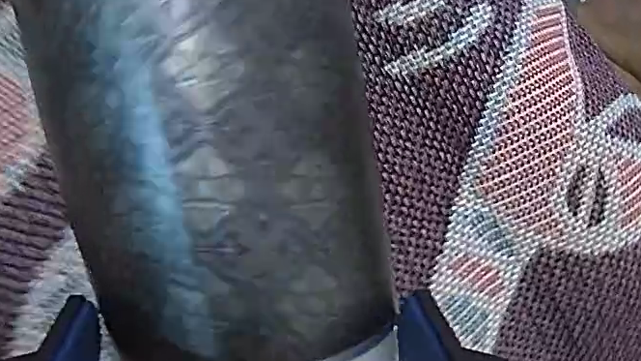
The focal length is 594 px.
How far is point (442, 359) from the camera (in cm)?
9.3
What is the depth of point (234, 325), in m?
0.10
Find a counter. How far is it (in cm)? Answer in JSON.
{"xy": [486, 82], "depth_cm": 18.3}
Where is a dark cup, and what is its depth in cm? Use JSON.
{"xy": [188, 82], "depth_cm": 9.7}
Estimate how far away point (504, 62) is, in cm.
18.3
